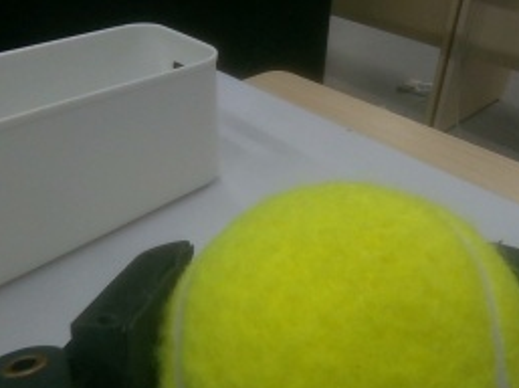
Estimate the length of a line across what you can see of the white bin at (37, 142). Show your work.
Actual size ≈ 13.3 cm
Opposite edges: (10, 50), (54, 256)
Size in the image = √((54 - 10)² + (256 - 50)²) = 211 px
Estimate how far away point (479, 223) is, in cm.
30.8
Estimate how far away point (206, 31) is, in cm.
107.3
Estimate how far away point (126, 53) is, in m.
0.322
